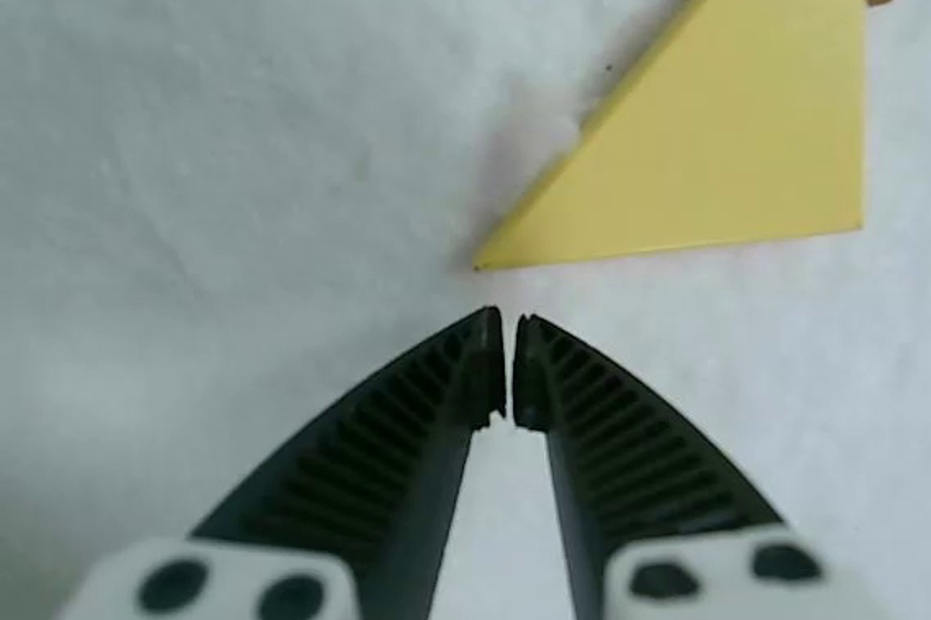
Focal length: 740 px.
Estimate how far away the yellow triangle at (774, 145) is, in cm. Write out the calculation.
Actual span ≈ 5.2 cm
Edge pixels: (655, 45), (862, 218)
Apparent span = √((862 − 655)² + (218 − 45)²) = 270 px
Distance = focal length × actual span / apparent span = 740 × 5.2 / 270 = 14.3 cm
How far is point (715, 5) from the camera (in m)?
0.130
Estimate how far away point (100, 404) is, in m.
0.131
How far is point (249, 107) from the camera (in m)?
0.127
